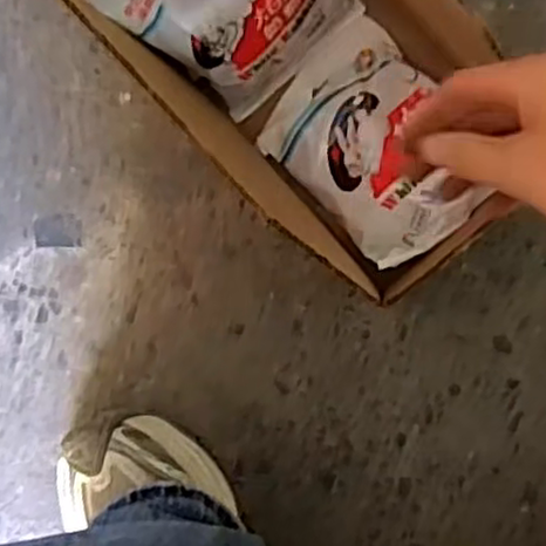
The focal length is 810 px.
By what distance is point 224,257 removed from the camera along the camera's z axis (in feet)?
1.985

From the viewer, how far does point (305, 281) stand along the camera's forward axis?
1.963 ft

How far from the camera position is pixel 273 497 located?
622 mm

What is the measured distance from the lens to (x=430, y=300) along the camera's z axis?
58.7cm

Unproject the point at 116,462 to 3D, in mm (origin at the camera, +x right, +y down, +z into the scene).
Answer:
(-106, 127, 563)

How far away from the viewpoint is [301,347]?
1.985 feet

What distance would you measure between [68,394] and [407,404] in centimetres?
25.6

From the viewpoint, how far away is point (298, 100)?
0.568 meters

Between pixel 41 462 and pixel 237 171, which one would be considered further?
pixel 41 462

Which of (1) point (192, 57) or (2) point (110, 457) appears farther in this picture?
(2) point (110, 457)

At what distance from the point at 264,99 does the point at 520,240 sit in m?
0.209

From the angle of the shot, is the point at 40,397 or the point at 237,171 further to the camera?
the point at 40,397

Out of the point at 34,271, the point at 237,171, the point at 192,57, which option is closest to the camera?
the point at 192,57

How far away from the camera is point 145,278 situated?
615mm

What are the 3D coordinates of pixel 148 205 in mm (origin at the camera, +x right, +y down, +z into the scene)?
(-93, -51, 610)

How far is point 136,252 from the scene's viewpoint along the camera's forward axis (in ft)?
2.015

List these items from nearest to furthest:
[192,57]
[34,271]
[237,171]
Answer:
[192,57] → [237,171] → [34,271]

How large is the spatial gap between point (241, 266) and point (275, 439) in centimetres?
13.2

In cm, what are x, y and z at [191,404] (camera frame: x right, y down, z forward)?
(-6.1, 9.8, 61.8)

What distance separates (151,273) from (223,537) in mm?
223

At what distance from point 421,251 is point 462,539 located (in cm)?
22.3

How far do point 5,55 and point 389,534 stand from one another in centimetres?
46.1

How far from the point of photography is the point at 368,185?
0.539 m
